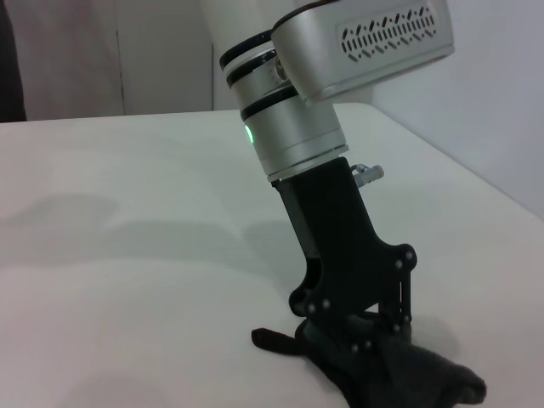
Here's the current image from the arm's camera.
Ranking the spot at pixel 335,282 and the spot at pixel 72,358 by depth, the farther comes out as the spot at pixel 72,358.
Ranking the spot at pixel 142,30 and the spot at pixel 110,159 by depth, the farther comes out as the spot at pixel 142,30.
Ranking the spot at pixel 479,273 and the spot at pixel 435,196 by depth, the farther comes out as the spot at pixel 435,196.
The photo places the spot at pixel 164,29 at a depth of 175.9 cm.
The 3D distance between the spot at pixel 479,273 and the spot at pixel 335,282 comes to 24.3 cm.
